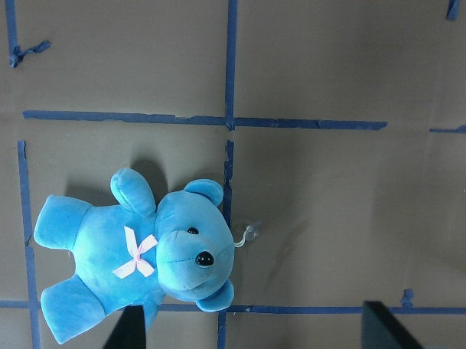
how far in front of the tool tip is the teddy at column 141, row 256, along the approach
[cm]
21.8cm
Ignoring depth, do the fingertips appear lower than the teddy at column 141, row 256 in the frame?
yes
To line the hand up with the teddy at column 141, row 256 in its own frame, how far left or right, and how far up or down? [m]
0.103m to the left, 0.044m down
